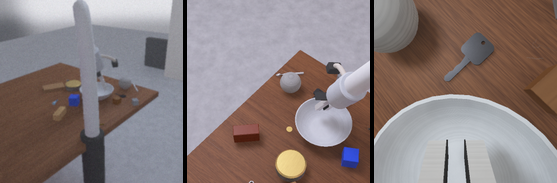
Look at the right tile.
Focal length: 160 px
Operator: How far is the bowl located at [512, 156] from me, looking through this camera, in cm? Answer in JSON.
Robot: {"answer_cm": 15.2}
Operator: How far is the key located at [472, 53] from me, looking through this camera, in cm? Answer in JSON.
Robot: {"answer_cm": 16.4}
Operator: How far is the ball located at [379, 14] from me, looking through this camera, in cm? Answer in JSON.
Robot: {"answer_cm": 11.7}
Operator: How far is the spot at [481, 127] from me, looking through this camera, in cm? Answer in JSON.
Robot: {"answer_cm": 15.5}
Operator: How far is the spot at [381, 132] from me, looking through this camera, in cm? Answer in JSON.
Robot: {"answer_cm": 13.2}
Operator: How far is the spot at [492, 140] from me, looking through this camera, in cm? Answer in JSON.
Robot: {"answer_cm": 15.8}
